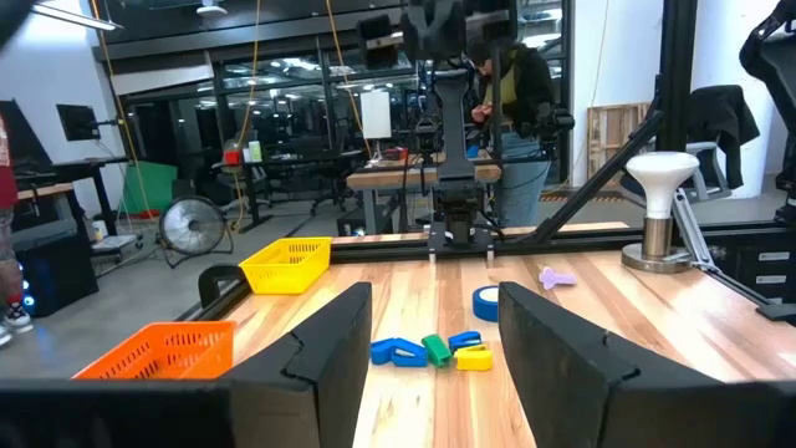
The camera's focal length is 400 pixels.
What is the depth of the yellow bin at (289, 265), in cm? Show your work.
Real size: about 15.5 cm
Opposite edges: (241, 267), (328, 264)
Apparent size = sqrt((328 - 241)^2 + (267 - 264)^2) = 87 px
Distance = focal length * real size / apparent size = 400 * 15.5 / 87 = 71.3 cm
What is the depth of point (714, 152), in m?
2.46
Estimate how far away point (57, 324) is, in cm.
264.3
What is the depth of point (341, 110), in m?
4.59
